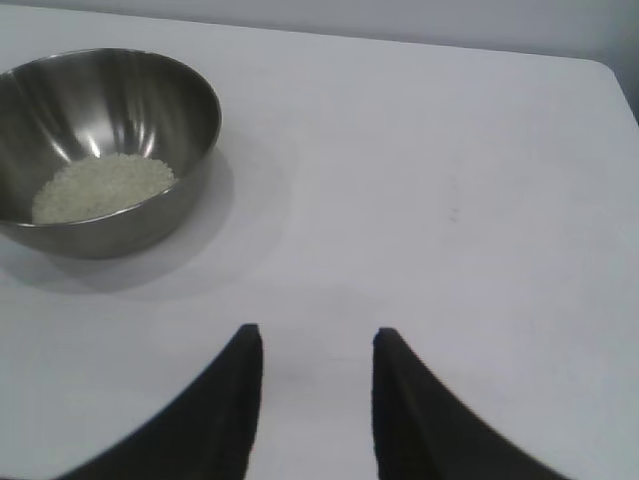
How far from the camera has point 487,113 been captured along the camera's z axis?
479mm

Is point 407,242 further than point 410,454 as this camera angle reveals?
Yes

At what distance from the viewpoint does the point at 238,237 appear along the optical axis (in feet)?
1.25

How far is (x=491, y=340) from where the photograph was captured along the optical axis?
0.33 m

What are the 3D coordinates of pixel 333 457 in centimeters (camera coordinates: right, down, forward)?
(0.6, 12.4, 28.1)

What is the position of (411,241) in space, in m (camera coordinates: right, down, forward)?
(0.066, 0.009, 0.379)

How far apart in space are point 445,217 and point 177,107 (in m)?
0.23

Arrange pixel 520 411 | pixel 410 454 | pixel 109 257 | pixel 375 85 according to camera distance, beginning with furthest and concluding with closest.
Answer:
1. pixel 375 85
2. pixel 109 257
3. pixel 520 411
4. pixel 410 454

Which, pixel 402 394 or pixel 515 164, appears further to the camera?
pixel 515 164

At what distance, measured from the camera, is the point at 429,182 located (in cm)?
41.9

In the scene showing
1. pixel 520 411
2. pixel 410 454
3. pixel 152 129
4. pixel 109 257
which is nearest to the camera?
pixel 410 454

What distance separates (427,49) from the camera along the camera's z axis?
55.4cm

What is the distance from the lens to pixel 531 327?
13.13 inches

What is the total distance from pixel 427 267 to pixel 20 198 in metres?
0.30

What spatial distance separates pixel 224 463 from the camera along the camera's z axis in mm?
79

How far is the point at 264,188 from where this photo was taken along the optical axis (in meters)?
0.41

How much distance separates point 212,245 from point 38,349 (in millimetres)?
127

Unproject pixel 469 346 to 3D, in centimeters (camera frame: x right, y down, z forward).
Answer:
(9.3, 7.4, 32.4)

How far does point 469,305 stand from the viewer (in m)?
0.34

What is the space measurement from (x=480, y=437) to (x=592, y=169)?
1.357 feet

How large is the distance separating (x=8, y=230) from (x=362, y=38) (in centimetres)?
41.0

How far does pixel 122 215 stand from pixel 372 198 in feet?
0.62

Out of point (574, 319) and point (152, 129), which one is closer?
point (574, 319)
